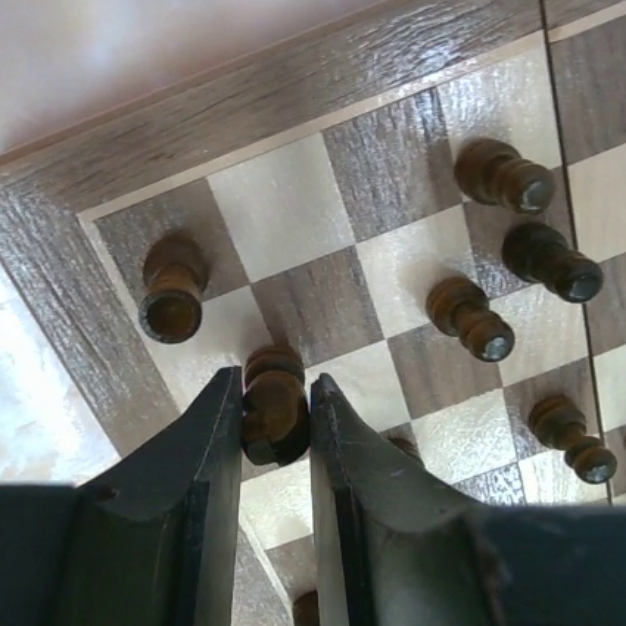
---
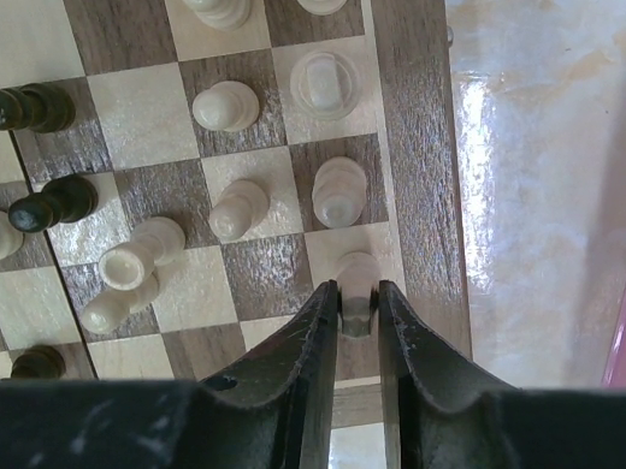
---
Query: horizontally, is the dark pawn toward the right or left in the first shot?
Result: right
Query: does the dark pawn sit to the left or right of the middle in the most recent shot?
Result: left
